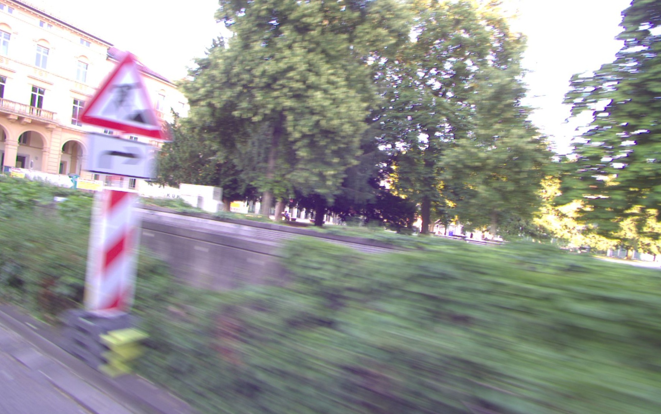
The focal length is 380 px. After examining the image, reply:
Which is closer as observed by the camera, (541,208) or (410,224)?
(541,208)

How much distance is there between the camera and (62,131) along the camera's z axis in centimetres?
4077

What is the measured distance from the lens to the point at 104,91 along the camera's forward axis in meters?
3.04

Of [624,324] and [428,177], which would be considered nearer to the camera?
[624,324]

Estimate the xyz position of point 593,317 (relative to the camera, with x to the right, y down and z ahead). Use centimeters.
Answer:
(151, 61, 218)

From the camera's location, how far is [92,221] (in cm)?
495

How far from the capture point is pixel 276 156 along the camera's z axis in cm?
1441

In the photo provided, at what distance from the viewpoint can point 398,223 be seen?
31027 millimetres

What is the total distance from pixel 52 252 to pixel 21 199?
3.07 m

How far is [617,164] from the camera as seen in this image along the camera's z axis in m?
14.0

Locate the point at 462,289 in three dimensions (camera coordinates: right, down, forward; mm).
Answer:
(908, 553, 2611)

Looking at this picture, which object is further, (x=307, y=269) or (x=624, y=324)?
(x=307, y=269)

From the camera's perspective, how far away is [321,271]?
3.15 m

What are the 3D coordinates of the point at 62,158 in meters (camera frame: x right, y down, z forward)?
(-31.85, -5.52, 44.64)

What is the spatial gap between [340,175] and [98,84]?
40.6ft

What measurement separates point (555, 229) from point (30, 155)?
258 ft

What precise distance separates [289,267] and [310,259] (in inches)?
9.1

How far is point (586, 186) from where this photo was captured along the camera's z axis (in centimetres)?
1389

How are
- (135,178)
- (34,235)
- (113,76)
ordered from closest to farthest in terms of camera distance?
(113,76) < (135,178) < (34,235)

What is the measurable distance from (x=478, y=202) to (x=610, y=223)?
14.1 ft

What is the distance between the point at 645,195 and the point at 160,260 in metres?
15.7

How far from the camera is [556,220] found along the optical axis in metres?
76.0

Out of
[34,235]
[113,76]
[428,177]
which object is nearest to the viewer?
[113,76]
